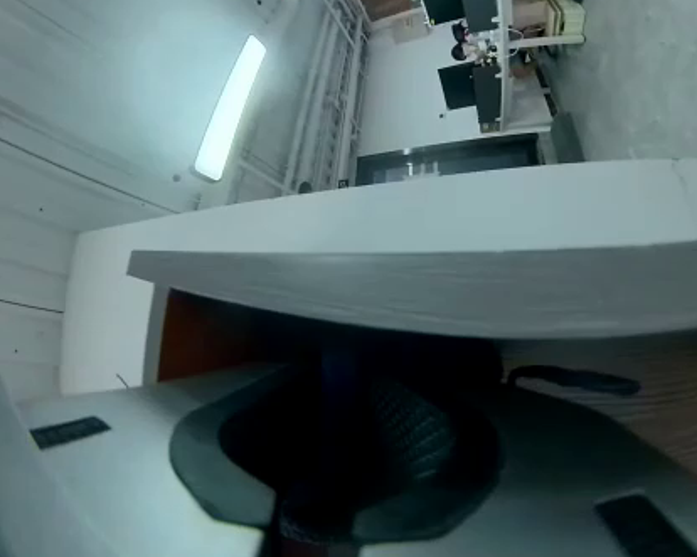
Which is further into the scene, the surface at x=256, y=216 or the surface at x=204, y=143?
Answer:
The surface at x=204, y=143 is further away.
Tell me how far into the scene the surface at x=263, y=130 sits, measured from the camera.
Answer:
Depth: 2017 mm.
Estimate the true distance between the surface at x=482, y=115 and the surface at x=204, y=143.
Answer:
approx 2654 mm
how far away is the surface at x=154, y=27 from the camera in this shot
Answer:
Roughly 946 mm from the viewpoint.
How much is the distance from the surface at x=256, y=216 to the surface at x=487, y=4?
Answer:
Around 2225 mm, point to point.
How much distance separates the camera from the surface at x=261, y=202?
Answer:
It's roughly 251 mm from the lens.
